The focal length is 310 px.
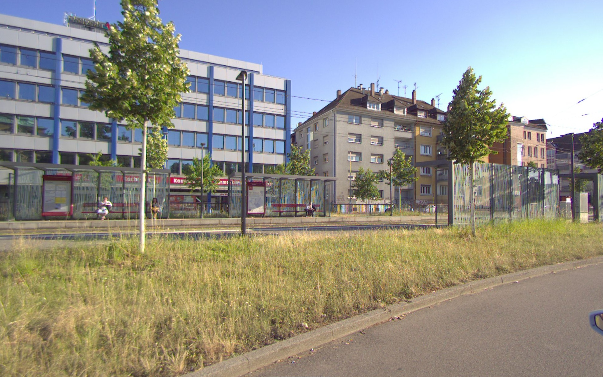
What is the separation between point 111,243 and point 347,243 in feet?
17.9

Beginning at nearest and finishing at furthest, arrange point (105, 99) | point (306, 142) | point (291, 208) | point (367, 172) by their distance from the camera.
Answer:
point (105, 99)
point (291, 208)
point (367, 172)
point (306, 142)

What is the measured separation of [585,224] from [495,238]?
8.41m

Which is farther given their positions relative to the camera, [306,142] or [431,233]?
[306,142]

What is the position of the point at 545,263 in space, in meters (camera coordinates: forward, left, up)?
(6.76, -5.28, -1.52)

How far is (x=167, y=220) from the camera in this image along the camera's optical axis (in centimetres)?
1618

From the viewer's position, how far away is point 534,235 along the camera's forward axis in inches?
423

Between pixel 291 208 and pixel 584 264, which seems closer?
pixel 584 264

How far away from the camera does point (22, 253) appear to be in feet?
20.0

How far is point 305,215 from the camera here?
2135 centimetres

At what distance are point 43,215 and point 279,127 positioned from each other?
2974cm

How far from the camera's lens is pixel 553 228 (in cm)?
1180

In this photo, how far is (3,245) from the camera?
6599 millimetres

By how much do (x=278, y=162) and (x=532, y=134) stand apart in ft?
192

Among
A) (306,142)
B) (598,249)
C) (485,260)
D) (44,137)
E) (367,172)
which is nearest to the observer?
(485,260)

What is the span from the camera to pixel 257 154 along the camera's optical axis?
40.9 metres

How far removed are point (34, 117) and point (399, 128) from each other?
48.7 metres

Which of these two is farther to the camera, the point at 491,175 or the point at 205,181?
the point at 205,181

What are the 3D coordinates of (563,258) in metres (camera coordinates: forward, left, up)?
(7.28, -6.13, -1.54)

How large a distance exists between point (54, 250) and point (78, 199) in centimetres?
1331

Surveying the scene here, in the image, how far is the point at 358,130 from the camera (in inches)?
1883

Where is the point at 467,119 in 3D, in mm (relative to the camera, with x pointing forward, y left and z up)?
(10606, -5622, 2347)

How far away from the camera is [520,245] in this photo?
28.6 ft
